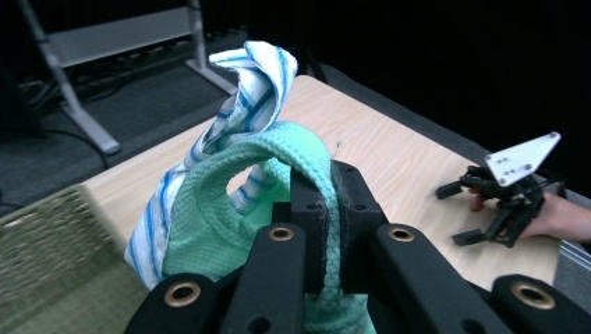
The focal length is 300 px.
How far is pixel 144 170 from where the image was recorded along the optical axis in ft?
1.58

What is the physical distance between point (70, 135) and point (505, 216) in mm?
1706

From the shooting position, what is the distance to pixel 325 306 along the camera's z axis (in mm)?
87

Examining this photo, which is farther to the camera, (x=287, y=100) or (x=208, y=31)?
(x=208, y=31)

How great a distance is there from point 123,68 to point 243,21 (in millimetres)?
1044

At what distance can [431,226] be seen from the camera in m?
0.47

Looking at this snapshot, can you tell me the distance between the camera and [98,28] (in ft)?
4.53

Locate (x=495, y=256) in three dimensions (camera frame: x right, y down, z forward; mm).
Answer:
(296, 133, 439)

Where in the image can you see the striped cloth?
(240, 105)

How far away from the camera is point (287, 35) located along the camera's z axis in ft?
5.40

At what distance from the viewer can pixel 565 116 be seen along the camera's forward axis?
0.77 m

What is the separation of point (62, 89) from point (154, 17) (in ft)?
1.87

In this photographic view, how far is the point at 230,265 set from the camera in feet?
0.45

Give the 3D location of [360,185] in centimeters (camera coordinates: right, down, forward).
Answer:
(2.1, 0.6, 9.4)

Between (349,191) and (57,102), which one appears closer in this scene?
(349,191)

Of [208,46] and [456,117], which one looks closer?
[456,117]

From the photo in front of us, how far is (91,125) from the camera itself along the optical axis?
4.692 ft

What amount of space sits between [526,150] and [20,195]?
1587 millimetres
